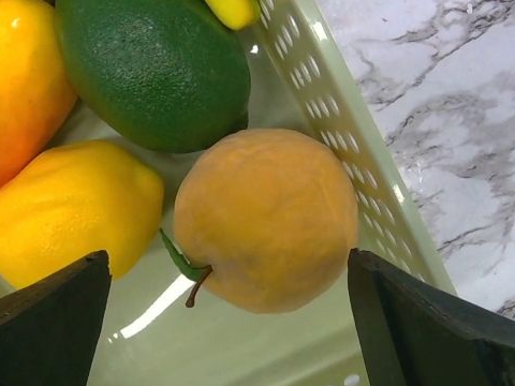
> Which way is the orange peach at pixel (265, 221), left or right of the gripper jaws?
right
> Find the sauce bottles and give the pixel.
No sauce bottles in this image
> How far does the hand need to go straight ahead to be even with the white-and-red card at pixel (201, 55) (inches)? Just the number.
Not in this picture
> Find the yellow lemon and give the pixel.
(67, 210)
